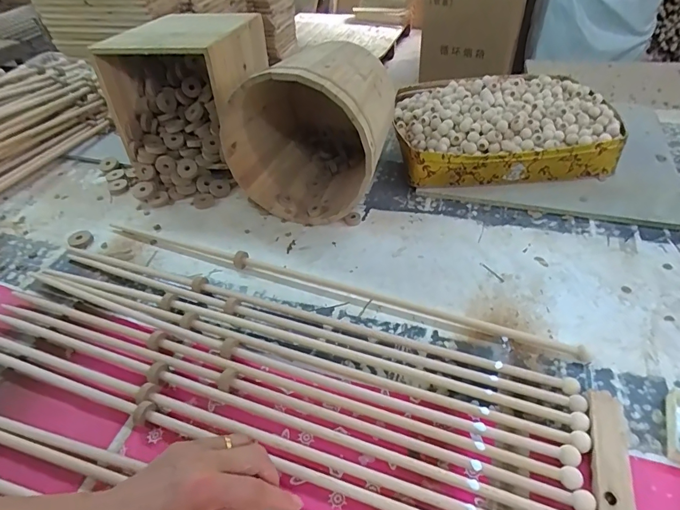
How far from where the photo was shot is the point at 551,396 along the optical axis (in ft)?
1.394

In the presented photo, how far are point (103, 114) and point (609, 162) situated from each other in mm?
1024

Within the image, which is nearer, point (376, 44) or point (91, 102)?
point (91, 102)

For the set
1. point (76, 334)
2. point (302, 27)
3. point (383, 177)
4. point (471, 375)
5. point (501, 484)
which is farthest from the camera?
point (302, 27)

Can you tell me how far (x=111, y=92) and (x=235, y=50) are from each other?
0.257 meters

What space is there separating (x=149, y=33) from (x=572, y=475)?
33.89 inches

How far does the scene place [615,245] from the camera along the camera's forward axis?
57.5 cm

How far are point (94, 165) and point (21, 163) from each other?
0.413ft

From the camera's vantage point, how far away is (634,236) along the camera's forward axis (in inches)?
22.99

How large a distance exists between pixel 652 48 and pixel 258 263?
2075 mm

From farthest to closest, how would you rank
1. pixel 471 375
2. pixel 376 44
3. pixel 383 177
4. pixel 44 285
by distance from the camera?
pixel 376 44
pixel 383 177
pixel 44 285
pixel 471 375

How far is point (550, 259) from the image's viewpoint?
56.8 cm

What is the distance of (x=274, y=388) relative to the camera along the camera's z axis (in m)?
0.453

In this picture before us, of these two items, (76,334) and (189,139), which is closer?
(76,334)

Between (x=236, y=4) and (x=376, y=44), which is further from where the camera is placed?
(x=376, y=44)

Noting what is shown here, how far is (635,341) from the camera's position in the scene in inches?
18.48

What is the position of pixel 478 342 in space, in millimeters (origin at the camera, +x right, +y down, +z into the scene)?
(161, 101, 478)

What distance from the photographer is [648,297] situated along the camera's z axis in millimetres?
509

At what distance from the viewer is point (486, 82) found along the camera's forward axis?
769 millimetres

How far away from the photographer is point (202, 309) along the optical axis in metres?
0.531

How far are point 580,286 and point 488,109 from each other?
335mm

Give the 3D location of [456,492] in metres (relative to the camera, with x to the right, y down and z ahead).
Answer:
(0.103, 0.211, 0.367)

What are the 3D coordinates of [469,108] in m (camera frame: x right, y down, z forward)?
(0.221, -0.250, 0.701)
